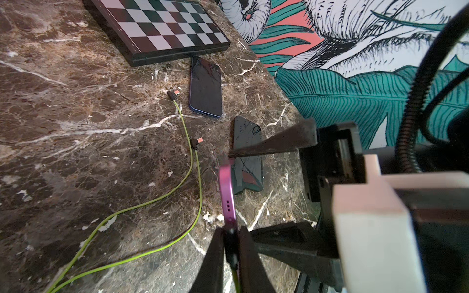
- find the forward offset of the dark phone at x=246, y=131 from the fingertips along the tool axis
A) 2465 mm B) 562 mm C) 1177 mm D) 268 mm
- D
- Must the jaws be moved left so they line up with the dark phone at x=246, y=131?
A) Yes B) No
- B
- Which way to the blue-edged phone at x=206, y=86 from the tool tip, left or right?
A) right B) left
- B
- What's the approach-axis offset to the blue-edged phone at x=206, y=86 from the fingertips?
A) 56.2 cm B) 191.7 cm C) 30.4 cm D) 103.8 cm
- C
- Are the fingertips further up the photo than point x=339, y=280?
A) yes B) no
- A
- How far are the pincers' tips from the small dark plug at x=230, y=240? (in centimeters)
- 0.9 cm
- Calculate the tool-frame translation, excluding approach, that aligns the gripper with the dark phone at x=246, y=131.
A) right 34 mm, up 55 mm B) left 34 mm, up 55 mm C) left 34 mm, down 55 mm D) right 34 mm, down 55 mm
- D
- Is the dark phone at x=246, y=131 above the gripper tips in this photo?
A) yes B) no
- A
